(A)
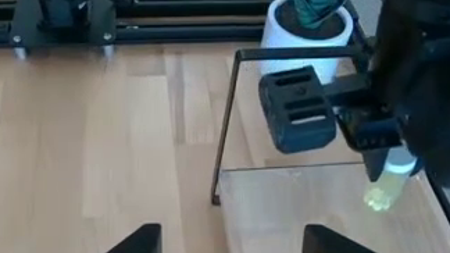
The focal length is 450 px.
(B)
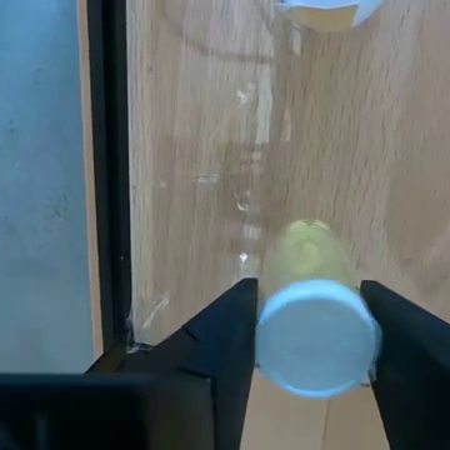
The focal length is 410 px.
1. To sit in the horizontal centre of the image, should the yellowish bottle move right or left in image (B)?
left
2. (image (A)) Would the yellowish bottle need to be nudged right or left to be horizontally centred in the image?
left
